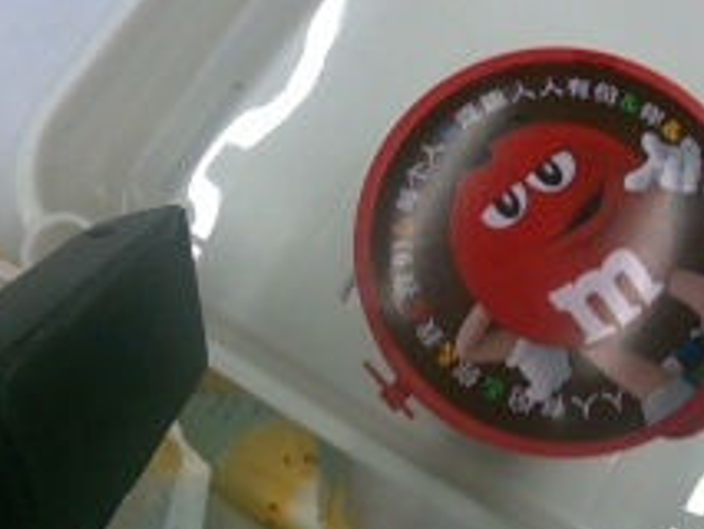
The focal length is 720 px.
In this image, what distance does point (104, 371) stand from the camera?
0.08 metres

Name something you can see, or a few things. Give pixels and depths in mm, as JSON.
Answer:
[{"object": "can", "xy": [563, 249], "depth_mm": 105}, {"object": "bag", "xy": [259, 524], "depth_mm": 157}, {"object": "tray", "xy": [275, 64], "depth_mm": 200}]

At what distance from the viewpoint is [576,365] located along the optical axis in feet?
0.34

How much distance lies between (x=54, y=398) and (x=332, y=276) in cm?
11.9

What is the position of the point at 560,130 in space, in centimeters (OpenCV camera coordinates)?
(3.3, -2.1, 10.9)

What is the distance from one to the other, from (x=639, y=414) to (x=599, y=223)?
29mm

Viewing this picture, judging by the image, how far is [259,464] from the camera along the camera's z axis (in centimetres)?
16.2

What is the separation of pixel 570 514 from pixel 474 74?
4.42 inches

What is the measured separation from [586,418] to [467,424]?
18mm

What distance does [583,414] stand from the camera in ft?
0.34

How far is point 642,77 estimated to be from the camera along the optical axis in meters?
0.11

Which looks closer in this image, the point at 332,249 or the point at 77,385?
the point at 77,385

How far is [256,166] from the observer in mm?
195

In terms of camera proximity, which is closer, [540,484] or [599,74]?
[599,74]

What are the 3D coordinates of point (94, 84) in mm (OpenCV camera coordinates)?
(-55, -40, 170)

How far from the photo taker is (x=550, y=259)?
4.15 inches

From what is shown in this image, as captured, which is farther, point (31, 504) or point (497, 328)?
point (497, 328)

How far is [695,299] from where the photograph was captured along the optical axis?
0.10m
